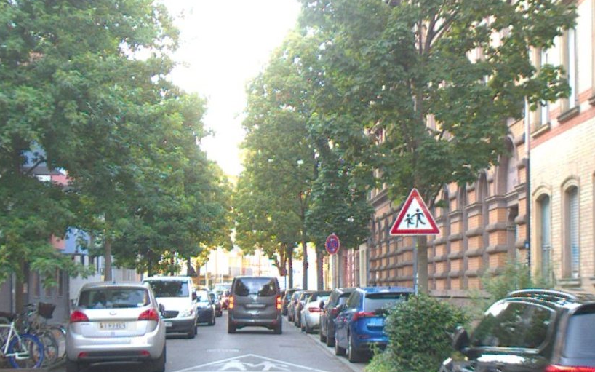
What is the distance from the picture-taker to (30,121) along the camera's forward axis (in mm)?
20276

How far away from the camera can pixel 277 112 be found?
51.7 metres

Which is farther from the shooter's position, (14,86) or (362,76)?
(14,86)

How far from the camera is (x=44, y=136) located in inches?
813

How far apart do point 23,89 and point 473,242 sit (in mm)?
16898

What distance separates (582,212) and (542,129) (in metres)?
3.57

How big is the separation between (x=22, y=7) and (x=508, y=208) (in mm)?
15355

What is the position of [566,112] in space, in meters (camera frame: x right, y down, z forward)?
(5.83, -1.51, 25.68)

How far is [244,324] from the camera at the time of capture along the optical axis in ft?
127

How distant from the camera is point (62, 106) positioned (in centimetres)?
2056

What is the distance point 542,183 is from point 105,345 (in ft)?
38.5

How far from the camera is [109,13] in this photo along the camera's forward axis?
74.8 feet

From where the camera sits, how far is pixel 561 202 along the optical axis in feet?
84.4

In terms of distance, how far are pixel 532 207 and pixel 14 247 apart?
1313 centimetres

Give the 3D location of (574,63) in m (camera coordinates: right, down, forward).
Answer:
(6.00, -2.51, 25.73)

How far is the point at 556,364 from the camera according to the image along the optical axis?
7.88 meters

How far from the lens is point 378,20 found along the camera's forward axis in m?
19.8

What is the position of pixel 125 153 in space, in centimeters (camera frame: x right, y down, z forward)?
(-342, -61, 2343)

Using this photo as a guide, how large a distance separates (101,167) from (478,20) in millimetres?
7749
